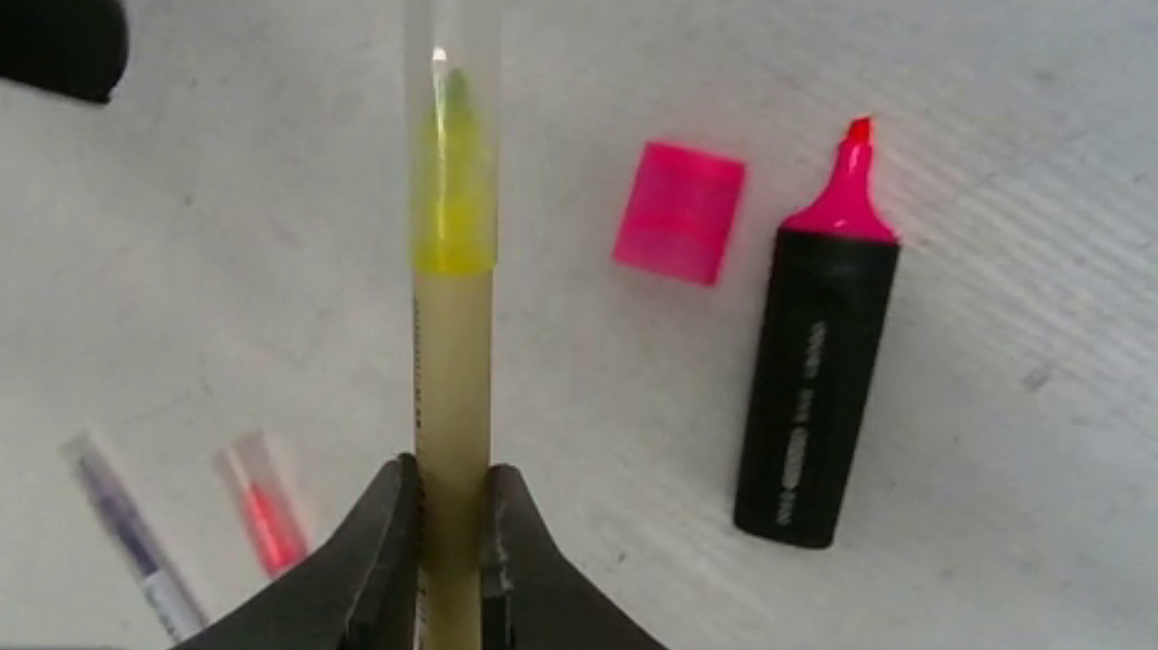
Can the hand, opened 6.3 centimetres, get around the pink cap located at (681, 210)?
Options: No | Yes
=> Yes
Say the depth of the yellow highlighter located at (454, 447).
Options: 62 centimetres | 29 centimetres | 13 centimetres
=> 13 centimetres
Let me know the depth of the pink cap located at (681, 210).
Options: 23 centimetres | 11 centimetres
=> 23 centimetres
